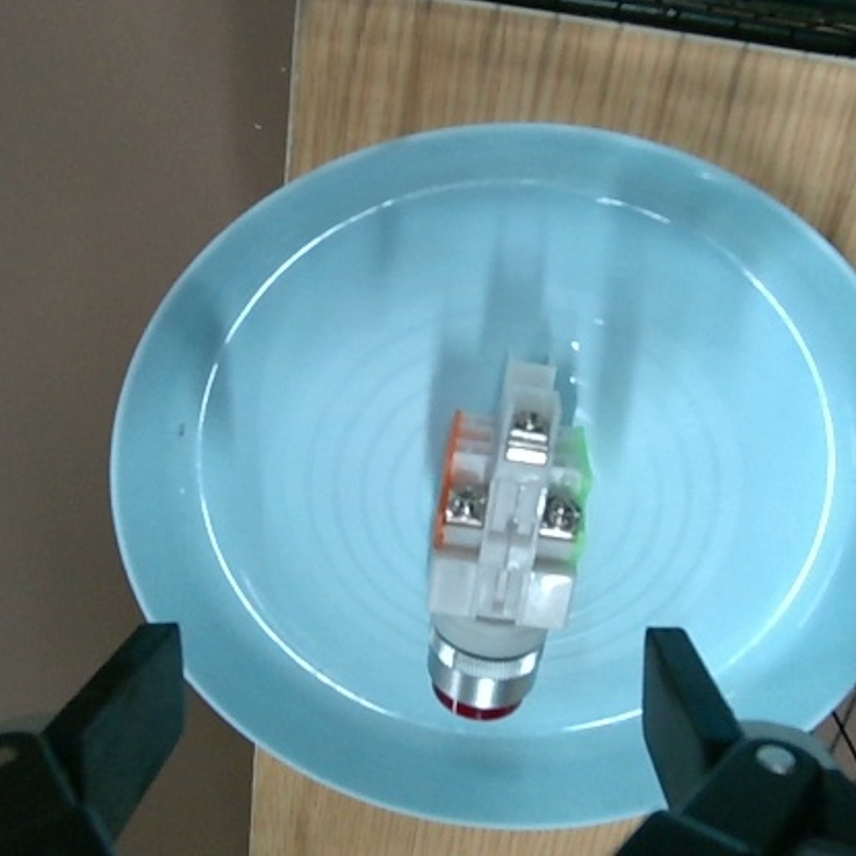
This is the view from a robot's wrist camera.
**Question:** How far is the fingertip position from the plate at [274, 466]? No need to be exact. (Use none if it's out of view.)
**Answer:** 6 cm.

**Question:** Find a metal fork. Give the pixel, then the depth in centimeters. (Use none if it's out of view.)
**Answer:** none

